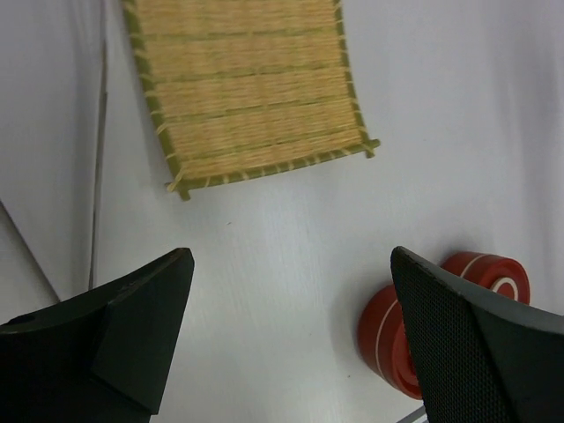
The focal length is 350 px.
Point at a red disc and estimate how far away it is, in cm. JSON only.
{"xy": [502, 275], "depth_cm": 41.6}
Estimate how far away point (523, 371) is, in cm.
6.4
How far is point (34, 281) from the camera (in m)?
0.26
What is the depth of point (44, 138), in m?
0.26
